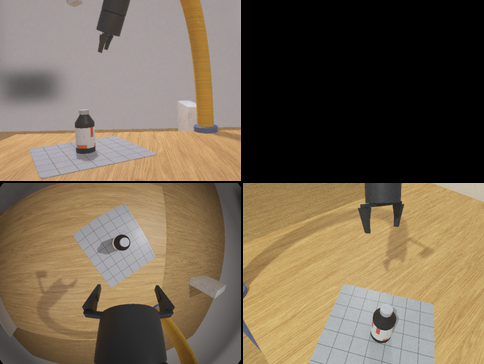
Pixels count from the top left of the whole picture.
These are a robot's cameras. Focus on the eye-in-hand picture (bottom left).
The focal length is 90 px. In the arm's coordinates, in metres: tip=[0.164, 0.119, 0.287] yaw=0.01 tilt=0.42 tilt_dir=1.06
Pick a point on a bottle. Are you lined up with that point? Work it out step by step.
Bottle: at (122, 242)
Going straight down, the gripper lands at: (110, 259)
Offset right in the image ≈ 0.026 m
Offset up in the image ≈ 0.071 m
Image right, in the arm's axes = (cos(yaw), sin(yaw)) = (cos(0.01), sin(0.01)) = (1.000, 0.010)
Image up, in the arm's axes = (-sin(yaw), cos(yaw)) = (-0.010, 1.000)
Move = offset right × image right + offset up × image up = 0.026 × (1.000, 0.010) + 0.071 × (-0.010, 1.000) = (0.025, 0.071) m
New position = tip + move = (0.164, 0.119) + (0.025, 0.071) = (0.189, 0.190) m
Distance to move = √(0.025² + 0.071²) = 0.075 m
Lined up (within 0.02 m)? 0.075 ≥ 0.02, so no
